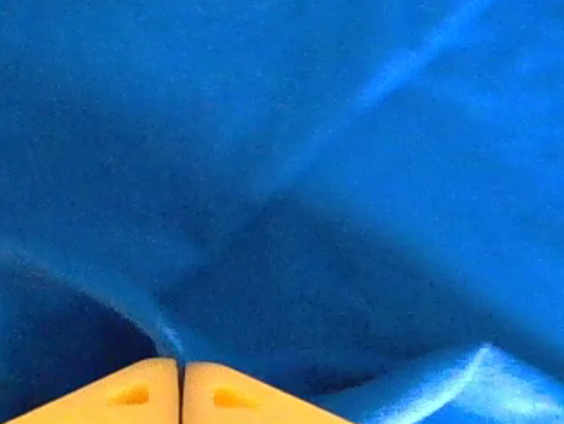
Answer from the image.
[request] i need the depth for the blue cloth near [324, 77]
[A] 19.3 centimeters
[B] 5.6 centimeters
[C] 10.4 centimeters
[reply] A
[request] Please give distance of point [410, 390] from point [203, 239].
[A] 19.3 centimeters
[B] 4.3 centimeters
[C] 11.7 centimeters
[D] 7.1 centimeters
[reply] D
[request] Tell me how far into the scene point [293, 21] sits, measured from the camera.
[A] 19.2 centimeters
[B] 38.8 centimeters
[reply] A
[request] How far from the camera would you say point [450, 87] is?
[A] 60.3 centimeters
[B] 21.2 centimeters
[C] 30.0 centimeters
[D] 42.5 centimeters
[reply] B
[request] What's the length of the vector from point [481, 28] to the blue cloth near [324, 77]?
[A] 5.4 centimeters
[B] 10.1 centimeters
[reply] A
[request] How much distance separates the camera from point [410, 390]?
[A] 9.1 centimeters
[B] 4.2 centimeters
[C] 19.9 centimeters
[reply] C
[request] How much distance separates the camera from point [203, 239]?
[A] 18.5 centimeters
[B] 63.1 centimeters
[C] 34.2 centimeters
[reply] A
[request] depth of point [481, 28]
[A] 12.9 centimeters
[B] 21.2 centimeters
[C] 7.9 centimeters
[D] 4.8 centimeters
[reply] B
